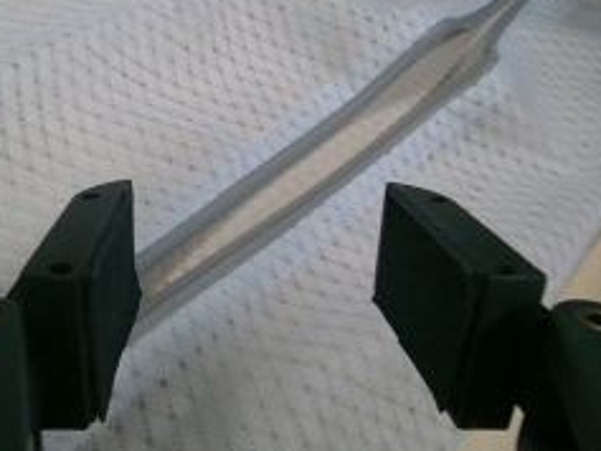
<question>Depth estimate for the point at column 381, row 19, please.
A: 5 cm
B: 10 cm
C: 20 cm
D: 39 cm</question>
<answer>C</answer>
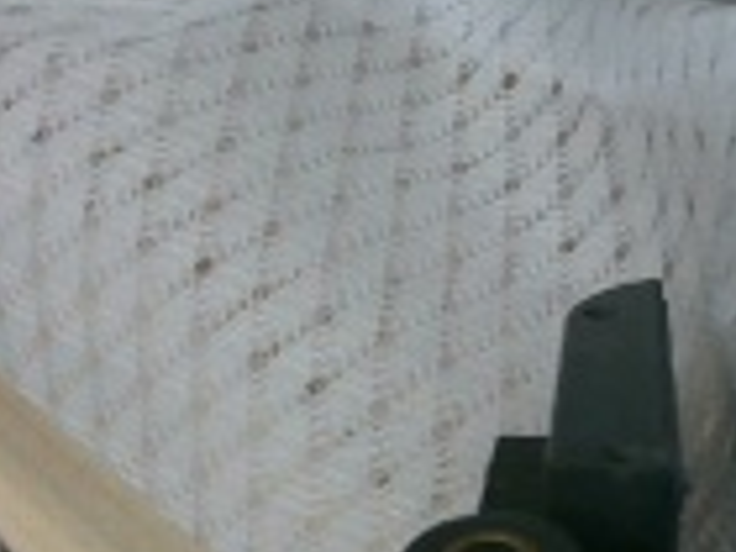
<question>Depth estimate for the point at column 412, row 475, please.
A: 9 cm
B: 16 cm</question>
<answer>B</answer>
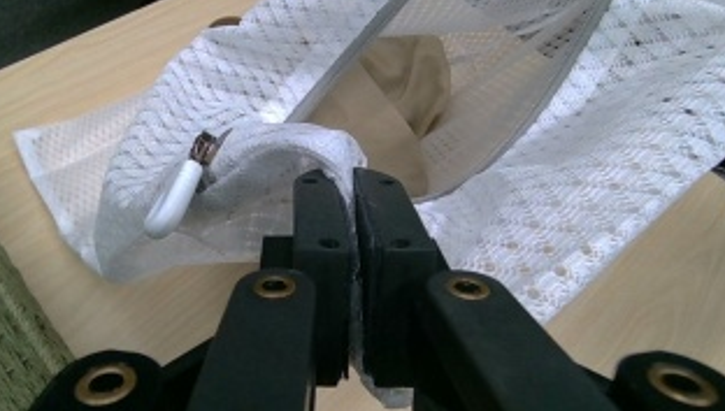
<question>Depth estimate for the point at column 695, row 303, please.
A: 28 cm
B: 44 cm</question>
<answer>B</answer>
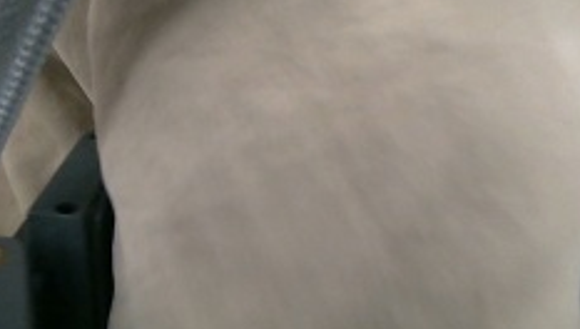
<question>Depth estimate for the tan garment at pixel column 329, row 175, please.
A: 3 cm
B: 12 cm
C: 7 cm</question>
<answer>C</answer>
